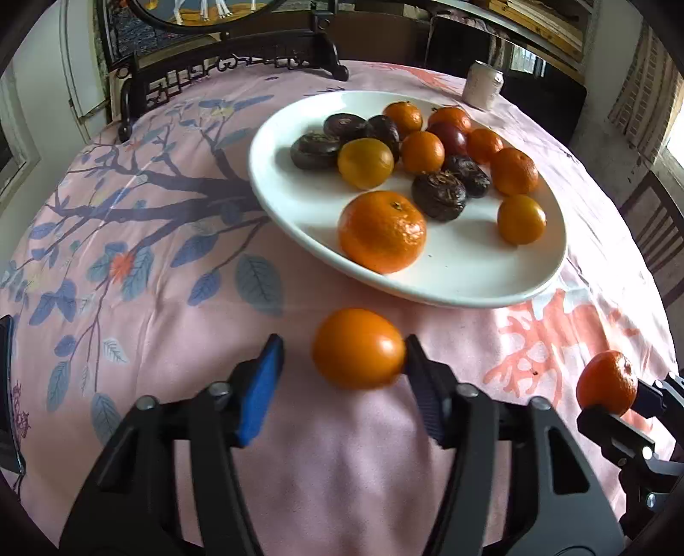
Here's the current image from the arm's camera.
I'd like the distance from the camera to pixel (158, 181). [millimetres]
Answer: 190
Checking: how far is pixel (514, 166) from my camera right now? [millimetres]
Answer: 172
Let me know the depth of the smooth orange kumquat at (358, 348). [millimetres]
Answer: 97
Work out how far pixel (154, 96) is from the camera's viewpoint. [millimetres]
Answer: 280
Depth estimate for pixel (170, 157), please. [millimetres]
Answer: 213
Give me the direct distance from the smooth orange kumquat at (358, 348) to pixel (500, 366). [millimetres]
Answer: 91
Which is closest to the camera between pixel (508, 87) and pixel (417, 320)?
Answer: pixel (417, 320)
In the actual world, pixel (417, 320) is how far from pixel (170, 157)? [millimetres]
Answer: 274
